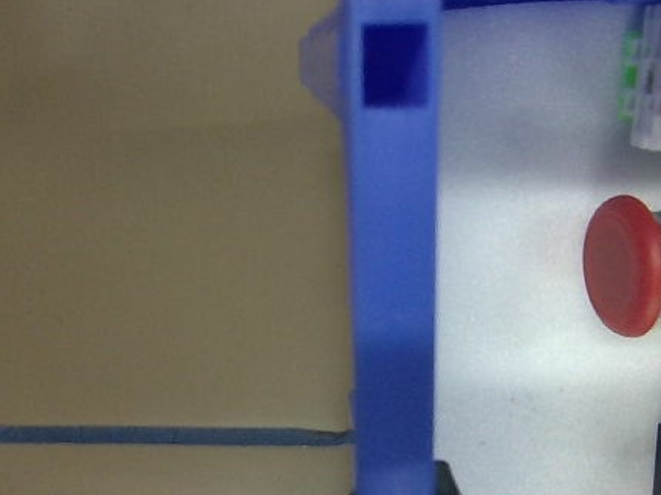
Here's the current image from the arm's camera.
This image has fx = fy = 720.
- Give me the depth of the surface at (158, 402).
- 13.8 inches
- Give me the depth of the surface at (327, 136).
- 12.4 inches
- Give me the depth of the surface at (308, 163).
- 12.5 inches
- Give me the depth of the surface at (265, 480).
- 14.0 inches
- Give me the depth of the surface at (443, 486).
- 5.6 inches
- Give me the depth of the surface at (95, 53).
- 12.3 inches
